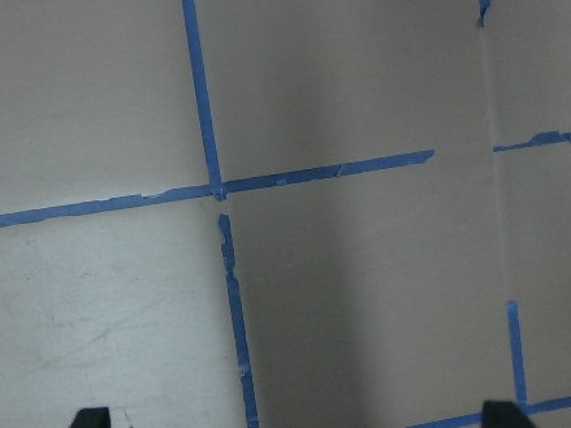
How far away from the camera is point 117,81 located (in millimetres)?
475

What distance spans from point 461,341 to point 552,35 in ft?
0.88

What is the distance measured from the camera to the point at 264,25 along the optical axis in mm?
484

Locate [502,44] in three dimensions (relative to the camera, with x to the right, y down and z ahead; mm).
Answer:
(180, -140, 510)

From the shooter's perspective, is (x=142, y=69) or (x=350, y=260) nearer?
(x=142, y=69)

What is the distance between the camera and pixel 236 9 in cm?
47.9

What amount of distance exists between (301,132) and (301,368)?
0.20 metres

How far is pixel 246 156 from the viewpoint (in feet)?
1.63

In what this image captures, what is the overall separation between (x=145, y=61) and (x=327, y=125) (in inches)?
6.13

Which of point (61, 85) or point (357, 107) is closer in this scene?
point (61, 85)

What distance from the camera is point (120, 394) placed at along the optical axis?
0.51 m

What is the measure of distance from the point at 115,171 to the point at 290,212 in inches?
5.79

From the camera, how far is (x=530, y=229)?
0.53m

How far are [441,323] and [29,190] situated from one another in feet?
1.19

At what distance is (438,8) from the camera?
0.50 metres

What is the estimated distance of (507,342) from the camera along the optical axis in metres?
0.54

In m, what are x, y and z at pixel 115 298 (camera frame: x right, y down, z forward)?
(-0.140, 0.070, 0.496)

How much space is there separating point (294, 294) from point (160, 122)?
0.591 feet

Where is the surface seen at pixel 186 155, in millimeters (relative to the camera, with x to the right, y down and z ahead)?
(-80, -48, 490)

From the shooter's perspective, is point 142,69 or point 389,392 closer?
point 142,69

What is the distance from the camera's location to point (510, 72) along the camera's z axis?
514 mm
